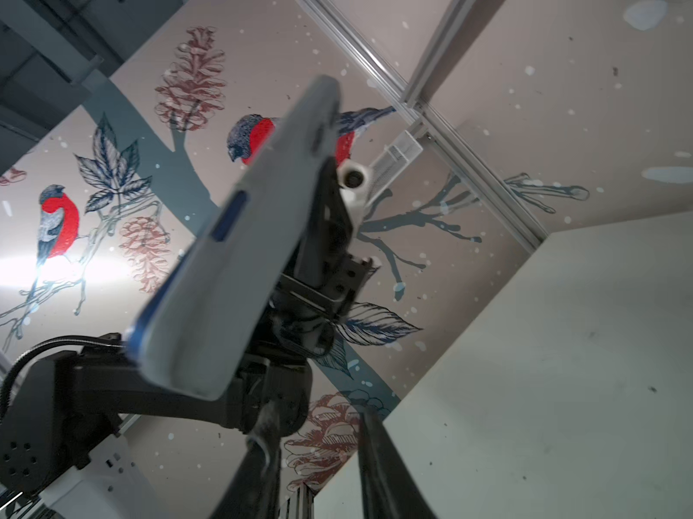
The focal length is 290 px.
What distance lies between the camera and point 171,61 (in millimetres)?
640

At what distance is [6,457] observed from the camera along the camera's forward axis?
0.796 feet

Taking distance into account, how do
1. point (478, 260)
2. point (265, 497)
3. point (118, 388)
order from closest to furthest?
point (265, 497)
point (118, 388)
point (478, 260)

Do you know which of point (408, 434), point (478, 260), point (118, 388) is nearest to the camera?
point (118, 388)

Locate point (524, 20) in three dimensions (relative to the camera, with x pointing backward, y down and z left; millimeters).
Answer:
(-431, -315, -248)

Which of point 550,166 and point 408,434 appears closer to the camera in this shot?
point 408,434

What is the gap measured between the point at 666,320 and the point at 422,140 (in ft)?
1.643

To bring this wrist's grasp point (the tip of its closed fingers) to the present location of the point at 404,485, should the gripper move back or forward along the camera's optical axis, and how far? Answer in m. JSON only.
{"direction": "back", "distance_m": 0.028}

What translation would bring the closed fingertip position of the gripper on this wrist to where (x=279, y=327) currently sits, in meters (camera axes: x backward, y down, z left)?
(-0.167, 0.008, 0.052)

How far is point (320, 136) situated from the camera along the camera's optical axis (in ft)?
0.487

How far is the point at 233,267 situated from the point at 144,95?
767mm

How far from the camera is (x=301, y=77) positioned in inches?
26.57

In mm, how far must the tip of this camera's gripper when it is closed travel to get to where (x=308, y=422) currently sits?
630

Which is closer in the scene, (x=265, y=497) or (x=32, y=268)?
(x=265, y=497)

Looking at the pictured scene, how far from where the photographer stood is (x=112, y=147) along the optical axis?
2.029 ft

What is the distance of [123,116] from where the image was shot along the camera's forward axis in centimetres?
62.3

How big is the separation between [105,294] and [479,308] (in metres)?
0.846

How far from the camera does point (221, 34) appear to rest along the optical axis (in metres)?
0.655

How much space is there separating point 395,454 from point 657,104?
53.8 cm

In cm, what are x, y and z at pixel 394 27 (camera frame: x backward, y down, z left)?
(-58.6, -43.2, -9.3)

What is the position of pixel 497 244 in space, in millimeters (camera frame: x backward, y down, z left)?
(-714, -33, -344)

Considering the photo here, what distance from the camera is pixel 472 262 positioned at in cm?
70.7

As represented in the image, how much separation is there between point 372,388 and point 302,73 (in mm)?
701

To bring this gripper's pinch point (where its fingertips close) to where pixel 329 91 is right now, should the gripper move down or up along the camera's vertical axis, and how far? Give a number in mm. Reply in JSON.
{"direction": "up", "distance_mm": 126}

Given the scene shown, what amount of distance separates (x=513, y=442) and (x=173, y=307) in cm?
41.7

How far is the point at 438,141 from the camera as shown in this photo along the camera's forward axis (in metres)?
0.685

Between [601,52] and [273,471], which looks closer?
[273,471]
